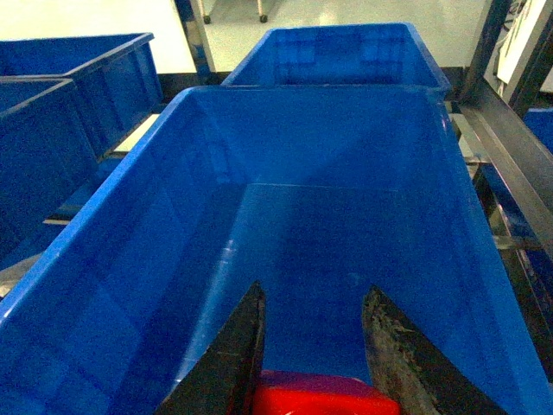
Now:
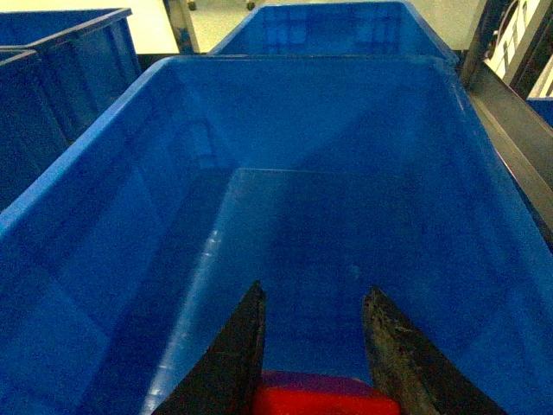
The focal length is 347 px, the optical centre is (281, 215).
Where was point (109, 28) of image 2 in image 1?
[134, 53]
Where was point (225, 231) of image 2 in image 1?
[239, 240]
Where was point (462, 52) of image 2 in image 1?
[464, 68]
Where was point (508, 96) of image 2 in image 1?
[505, 112]
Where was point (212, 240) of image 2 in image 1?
[228, 249]
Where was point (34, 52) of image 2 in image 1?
[72, 80]
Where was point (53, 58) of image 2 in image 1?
[86, 84]
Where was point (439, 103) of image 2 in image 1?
[428, 129]
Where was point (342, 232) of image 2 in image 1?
[344, 242]
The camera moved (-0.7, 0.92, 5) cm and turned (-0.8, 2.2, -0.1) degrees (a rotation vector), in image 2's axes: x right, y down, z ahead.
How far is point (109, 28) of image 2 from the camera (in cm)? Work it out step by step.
In image 1: (134, 53)
Lens distortion: small
With the camera's turn undone = (134, 53) rotated by (0.8, -2.2, 0.1) degrees = (117, 44)
Shift in y = 44 − 28 = 16 px
Pixels from centre = 44 − 215 = -171 px
Depth = (focal length × move down − pixels from centre × move ahead) ÷ shift = (347 × 0.92 − (-171) × 5) ÷ 16 = (319.24 − (-855)) ÷ 16 = 1174.24 ÷ 16 = 73.4 cm
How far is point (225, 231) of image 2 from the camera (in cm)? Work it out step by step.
In image 1: (239, 240)
Lens distortion: small
With the camera's turn undone = (239, 240) rotated by (0.8, -2.2, 0.1) degrees = (225, 235)
Shift in y = 235 − 231 = 4 px, too small to triangulate
Depth ≈ 43.2 cm
